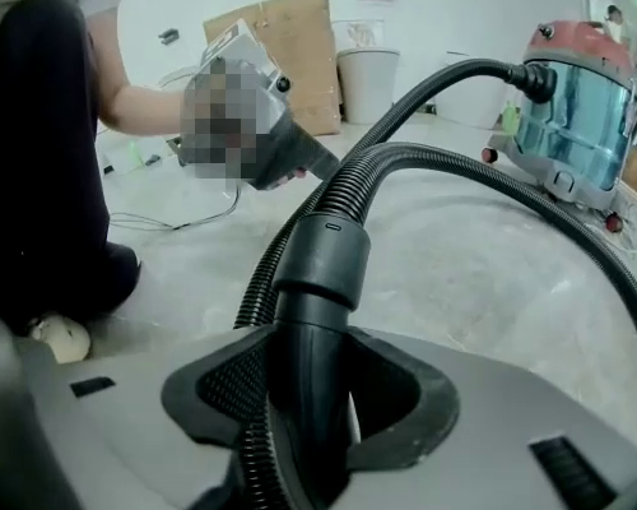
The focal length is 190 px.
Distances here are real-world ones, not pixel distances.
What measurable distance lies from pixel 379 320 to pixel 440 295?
0.275 feet

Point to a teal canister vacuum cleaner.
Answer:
(573,107)

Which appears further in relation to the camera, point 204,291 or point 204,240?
point 204,240

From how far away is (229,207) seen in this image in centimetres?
41.2

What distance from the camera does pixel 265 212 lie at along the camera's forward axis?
0.378 m

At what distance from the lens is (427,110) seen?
127.5cm

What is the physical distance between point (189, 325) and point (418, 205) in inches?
16.60

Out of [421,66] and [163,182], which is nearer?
[163,182]

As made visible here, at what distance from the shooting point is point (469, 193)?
1.166 ft

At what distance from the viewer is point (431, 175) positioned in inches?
16.61

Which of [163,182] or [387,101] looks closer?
[163,182]

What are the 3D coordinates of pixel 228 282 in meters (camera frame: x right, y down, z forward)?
(-0.128, 0.041, 0.261)

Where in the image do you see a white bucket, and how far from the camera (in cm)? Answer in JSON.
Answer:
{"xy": [368, 80], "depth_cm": 76.5}

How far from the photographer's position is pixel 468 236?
0.270 m

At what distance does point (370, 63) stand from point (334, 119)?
16.13 inches

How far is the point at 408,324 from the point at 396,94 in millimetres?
1832

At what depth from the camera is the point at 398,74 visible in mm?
1110

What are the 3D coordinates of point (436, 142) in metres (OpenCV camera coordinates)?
(0.486, -0.443, 0.635)

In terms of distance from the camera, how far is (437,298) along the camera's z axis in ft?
0.687
